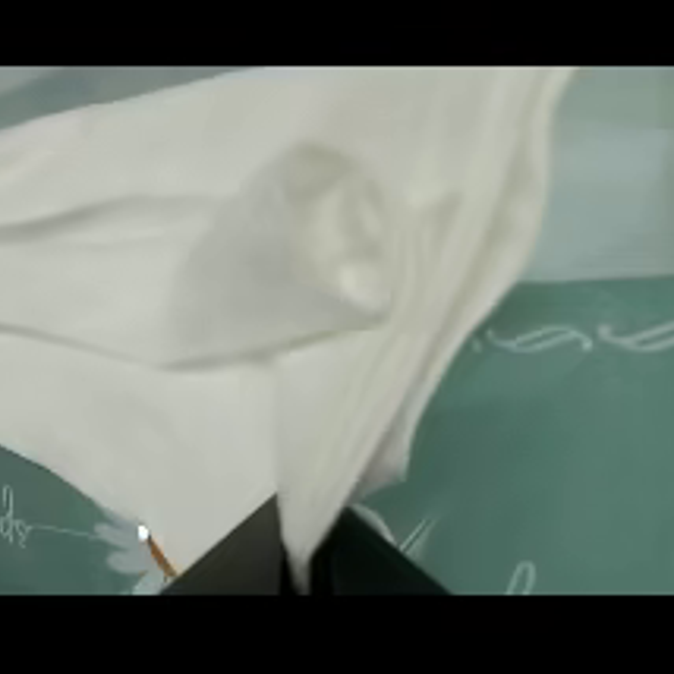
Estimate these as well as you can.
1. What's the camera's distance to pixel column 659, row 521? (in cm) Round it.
around 25 cm
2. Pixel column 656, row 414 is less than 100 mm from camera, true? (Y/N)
N
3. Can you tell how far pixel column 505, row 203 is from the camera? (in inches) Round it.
around 9 in
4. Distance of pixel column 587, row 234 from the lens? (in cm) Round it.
around 23 cm
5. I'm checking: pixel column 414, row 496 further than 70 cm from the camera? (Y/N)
N
